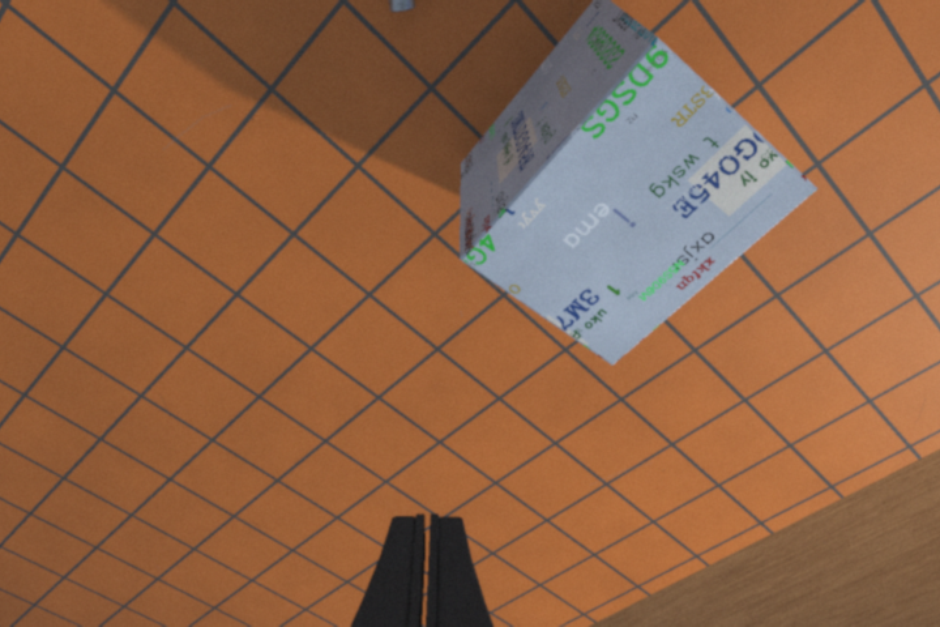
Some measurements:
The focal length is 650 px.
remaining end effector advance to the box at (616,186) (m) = 0.10
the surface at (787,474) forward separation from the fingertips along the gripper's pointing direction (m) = 0.19
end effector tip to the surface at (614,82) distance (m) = 0.13
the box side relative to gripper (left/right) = right
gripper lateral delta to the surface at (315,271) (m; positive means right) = -0.06
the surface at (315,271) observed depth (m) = 0.31
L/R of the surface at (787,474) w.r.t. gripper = right
